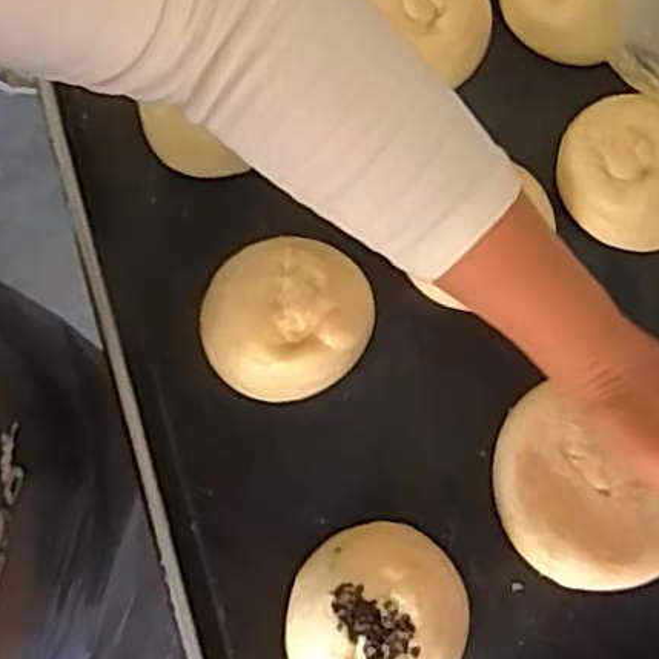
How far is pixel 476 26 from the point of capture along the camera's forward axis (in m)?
0.46

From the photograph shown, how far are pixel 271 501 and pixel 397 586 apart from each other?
0.356ft

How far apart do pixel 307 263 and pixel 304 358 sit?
4.6 centimetres

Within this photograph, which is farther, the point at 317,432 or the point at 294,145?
the point at 317,432

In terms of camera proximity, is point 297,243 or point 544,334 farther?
point 297,243

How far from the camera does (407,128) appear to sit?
0.33 meters

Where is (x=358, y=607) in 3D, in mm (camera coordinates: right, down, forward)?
(14, 120, 402)

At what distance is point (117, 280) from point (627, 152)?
0.29 m

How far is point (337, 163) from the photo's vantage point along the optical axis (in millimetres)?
342

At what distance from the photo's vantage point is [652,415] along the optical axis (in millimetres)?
323

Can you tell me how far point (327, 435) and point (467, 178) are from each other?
0.668ft

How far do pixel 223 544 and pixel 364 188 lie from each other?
0.23 metres

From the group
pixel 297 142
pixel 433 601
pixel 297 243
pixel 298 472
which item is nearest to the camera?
pixel 297 142

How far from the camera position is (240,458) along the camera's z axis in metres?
0.50

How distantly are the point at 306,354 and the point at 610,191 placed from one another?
174 mm

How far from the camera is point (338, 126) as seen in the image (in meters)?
0.34

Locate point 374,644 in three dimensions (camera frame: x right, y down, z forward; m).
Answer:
(0.021, 0.134, 0.396)

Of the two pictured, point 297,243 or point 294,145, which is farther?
point 297,243

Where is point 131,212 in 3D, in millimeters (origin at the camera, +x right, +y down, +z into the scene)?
(-110, -67, 514)

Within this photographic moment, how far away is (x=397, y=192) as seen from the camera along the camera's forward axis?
0.34 meters

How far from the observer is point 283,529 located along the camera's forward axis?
485 millimetres

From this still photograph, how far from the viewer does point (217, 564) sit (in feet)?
1.59

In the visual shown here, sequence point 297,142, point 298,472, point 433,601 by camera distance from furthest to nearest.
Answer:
point 298,472 > point 433,601 > point 297,142
